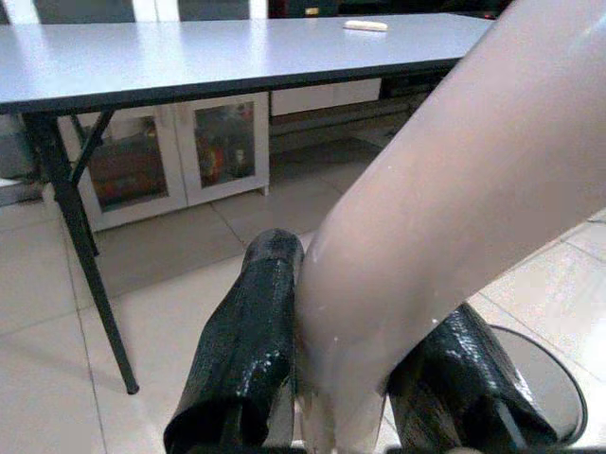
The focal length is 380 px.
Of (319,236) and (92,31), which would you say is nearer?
(319,236)

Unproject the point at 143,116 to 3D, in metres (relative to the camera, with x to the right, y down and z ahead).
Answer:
(-0.478, -0.326, 1.150)

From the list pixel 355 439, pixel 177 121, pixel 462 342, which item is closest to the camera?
pixel 462 342

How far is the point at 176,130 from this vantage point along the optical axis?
121.5cm

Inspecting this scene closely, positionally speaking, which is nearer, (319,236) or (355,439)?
(319,236)

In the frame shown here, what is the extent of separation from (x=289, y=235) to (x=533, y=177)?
4.9 cm

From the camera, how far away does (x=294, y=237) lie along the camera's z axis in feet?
0.285

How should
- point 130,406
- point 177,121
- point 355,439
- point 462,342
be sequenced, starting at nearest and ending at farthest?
point 462,342, point 355,439, point 130,406, point 177,121

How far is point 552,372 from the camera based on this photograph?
0.698 m

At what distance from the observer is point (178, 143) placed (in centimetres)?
124.2

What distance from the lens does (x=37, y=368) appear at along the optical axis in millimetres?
915

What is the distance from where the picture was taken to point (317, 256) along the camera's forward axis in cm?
6.5

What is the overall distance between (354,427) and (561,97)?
0.240ft

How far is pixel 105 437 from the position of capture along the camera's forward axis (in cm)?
80.9

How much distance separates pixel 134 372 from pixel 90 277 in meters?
0.311

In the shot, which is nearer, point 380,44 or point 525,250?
point 525,250

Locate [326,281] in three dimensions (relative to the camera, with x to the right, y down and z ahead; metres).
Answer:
(0.004, 0.009, 0.062)

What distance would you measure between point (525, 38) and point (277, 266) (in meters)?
0.058

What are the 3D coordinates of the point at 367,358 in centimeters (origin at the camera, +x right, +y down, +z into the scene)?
(1.1, 2.2, 6.4)

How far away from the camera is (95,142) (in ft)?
2.283

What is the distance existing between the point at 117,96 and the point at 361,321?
22.49 inches

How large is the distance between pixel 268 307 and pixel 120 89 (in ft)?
1.868

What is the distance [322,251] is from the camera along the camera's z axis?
64mm
